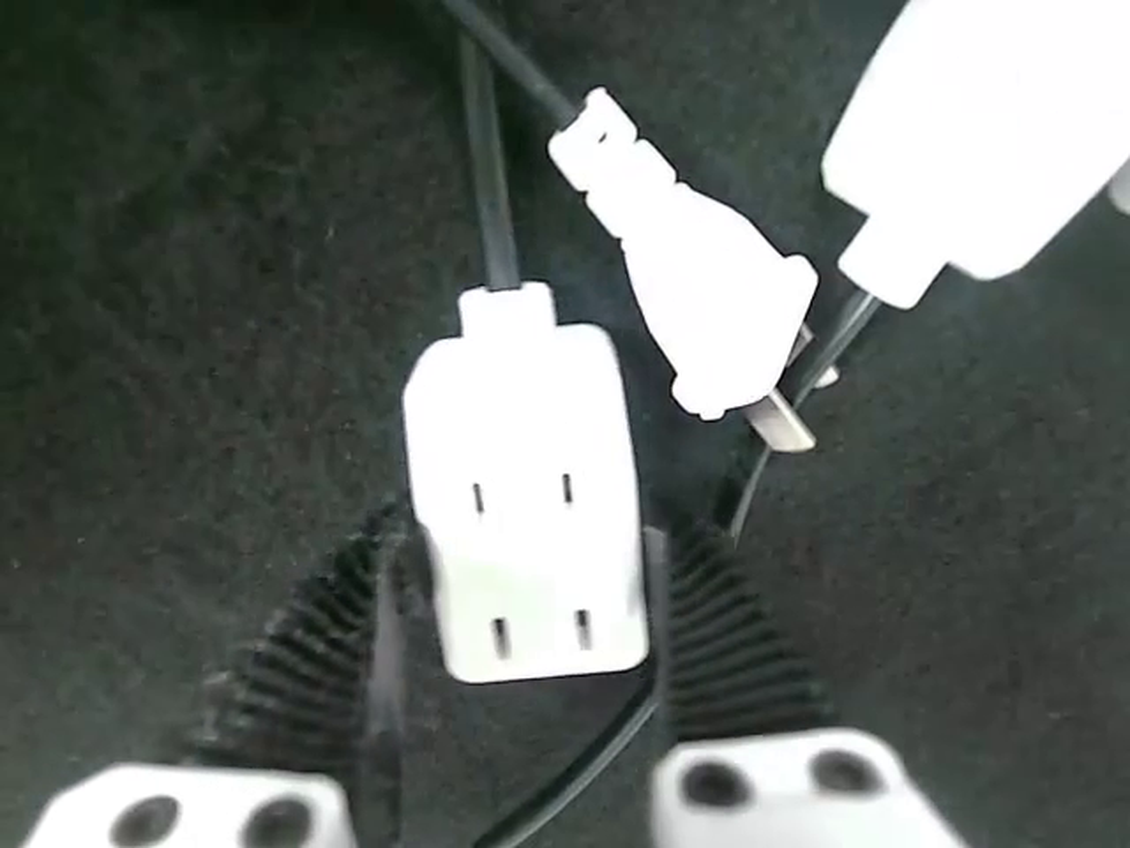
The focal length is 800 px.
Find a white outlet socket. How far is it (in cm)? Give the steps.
Pixel: (521, 513)
Edges: (504, 292), (542, 677)
Size in the image = √((542 − 504)² + (677 − 292)²) = 387 px
Actual size ≈ 5.4 cm
Depth = focal length × actual size ÷ size in the image = 800 × 5.4 ÷ 387 = 11.2 cm
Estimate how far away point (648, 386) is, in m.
0.121
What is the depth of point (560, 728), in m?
0.150
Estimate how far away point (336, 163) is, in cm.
10.5
